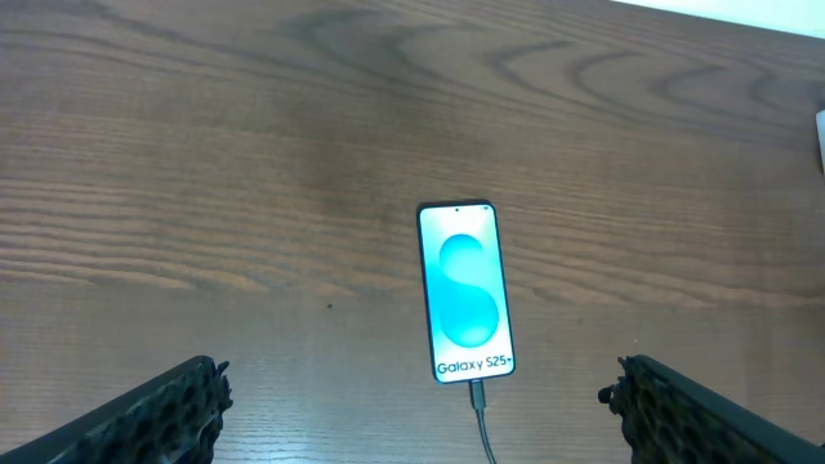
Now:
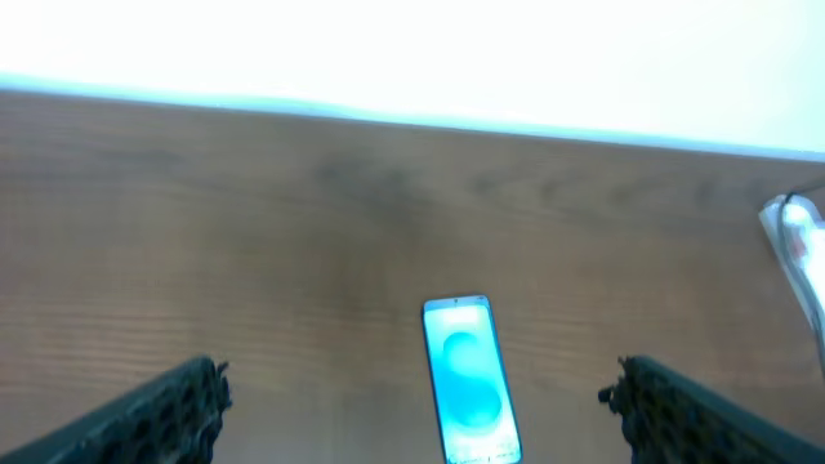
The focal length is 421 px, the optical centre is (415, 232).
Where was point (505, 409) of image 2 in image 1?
[502, 320]
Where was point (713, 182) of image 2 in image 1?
[773, 74]
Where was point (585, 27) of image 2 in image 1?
out of view
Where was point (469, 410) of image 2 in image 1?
[464, 324]
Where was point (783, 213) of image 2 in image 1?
out of view
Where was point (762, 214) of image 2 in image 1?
[818, 116]
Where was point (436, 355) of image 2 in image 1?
[430, 260]
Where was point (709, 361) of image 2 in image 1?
[724, 279]
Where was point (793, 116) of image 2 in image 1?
out of view
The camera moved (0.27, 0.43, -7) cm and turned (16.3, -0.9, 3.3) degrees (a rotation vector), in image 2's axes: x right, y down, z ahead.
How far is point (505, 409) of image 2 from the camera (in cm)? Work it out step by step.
Match in image 1: (502, 320)
Lens distortion: small
Corrected for the turn = (502, 320) rotated by (-16.3, 0.9, -3.3) degrees = (528, 451)
Disparity in y = 451 − 409 = 42 px
Pixels from centre = 451 − 232 = 219 px
Depth = (focal length × move down − pixels from centre × move ahead) ÷ disparity = (421 × 0.43 − 219 × (-7)) ÷ 42 = (181.03 − (-1533)) ÷ 42 = 1714.03 ÷ 42 = 40.8 cm
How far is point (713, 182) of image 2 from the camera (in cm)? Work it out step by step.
Match in image 1: (773, 74)
Lens distortion: small
Corrected for the turn = (773, 74) rotated by (-16.3, 0.9, -3.3) degrees = (754, 180)
Disparity in x = 754 − 713 = 41 px
Pixels from centre = 754 − 415 = 339 px
Depth = (focal length × move right − pixels from centre × move ahead) ÷ disparity = (421 × 0.27 − 339 × (-7)) ÷ 41 = (113.67 − (-2373)) ÷ 41 = 2486.67 ÷ 41 = 60.7 cm
